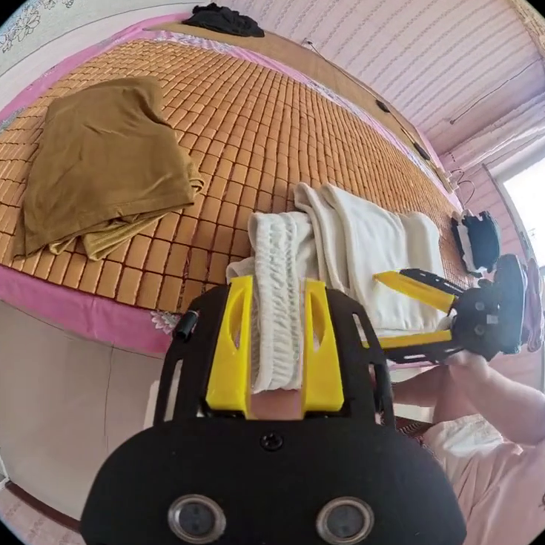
viewer distance to the point at (403, 182) - 641 mm
the point at (131, 295) / the point at (349, 146) distance - 657 mm
true distance the point at (399, 139) to the point at (221, 190) - 1160 mm
more distant: the point at (399, 139) or the point at (221, 190) - the point at (399, 139)
